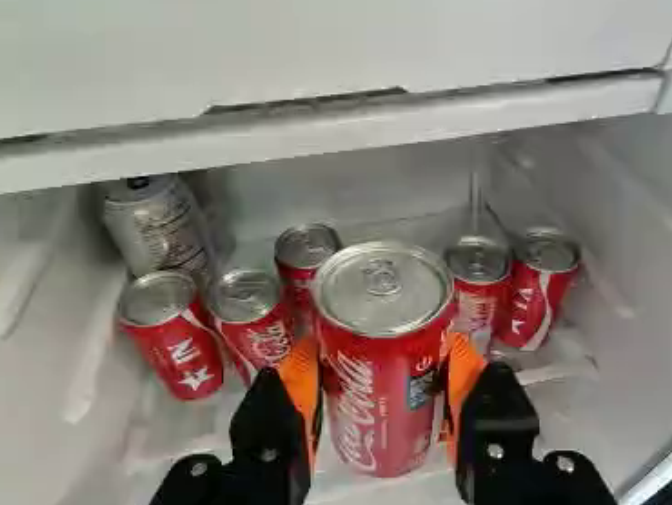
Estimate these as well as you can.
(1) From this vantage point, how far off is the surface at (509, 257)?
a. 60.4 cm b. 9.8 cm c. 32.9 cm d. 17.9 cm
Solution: c. 32.9 cm
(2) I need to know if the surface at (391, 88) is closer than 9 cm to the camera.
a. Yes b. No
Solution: b. No
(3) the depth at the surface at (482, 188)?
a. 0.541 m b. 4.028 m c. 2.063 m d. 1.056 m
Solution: a. 0.541 m
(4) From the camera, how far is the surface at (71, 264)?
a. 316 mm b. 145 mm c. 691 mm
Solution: a. 316 mm
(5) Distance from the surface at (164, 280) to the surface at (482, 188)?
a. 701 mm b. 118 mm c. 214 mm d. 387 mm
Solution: d. 387 mm
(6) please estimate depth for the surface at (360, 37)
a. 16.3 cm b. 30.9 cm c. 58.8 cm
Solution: a. 16.3 cm
